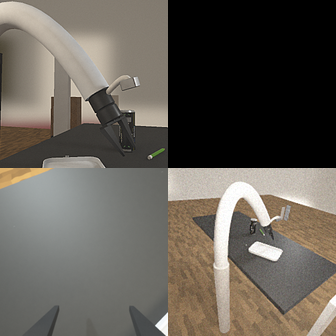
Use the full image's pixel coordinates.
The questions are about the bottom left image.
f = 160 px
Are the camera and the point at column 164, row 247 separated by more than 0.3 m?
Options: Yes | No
No

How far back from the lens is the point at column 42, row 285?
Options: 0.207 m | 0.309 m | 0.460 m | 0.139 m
0.207 m

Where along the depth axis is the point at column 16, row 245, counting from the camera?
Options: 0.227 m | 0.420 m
0.227 m

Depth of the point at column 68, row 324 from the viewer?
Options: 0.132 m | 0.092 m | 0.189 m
0.189 m

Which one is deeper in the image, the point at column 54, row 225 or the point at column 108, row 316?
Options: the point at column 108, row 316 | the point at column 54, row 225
the point at column 54, row 225

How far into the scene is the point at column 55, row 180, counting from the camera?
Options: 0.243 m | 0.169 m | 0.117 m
0.243 m

